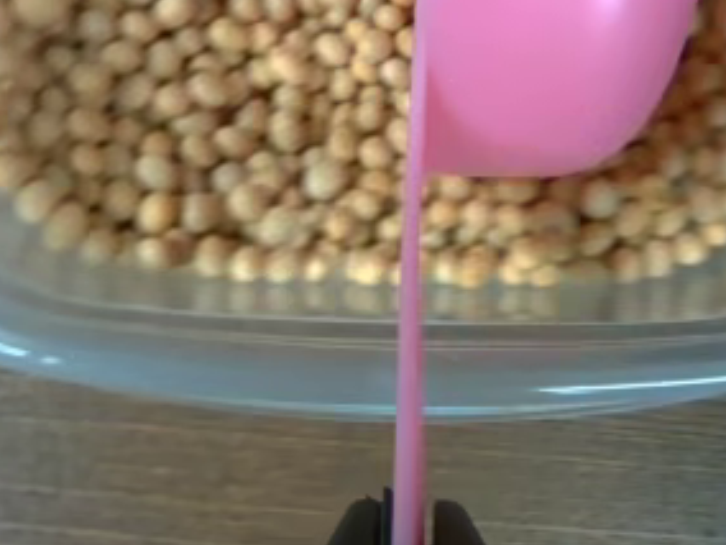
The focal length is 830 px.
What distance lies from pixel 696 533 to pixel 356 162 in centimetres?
11.9

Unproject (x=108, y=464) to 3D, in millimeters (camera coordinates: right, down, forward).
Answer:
(-54, 41, 184)

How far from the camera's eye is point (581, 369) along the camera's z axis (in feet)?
0.358

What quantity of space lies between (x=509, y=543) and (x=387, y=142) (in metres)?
0.097

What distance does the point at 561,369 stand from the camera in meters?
0.109

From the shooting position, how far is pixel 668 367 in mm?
109

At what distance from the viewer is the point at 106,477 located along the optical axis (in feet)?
0.603

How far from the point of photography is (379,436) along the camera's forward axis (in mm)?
185

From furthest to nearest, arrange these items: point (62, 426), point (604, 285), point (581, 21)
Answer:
point (62, 426), point (604, 285), point (581, 21)

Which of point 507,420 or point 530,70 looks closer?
point 530,70

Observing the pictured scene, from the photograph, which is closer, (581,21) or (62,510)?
(581,21)

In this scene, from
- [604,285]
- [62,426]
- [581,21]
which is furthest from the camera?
[62,426]

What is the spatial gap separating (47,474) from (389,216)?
96 millimetres

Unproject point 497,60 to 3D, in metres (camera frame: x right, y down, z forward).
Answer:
(0.018, -0.029, 0.110)

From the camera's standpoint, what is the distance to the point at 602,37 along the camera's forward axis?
0.355ft

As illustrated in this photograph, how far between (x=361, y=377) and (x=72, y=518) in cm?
10.3

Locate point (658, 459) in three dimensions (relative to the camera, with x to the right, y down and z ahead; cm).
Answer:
(6.8, 4.3, 18.8)

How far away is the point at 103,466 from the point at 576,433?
0.104 meters

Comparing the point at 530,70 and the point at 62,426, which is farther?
the point at 62,426

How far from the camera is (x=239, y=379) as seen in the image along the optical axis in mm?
110

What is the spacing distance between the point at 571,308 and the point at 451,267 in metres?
0.022

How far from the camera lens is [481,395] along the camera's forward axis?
0.366ft

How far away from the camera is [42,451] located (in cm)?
18.3
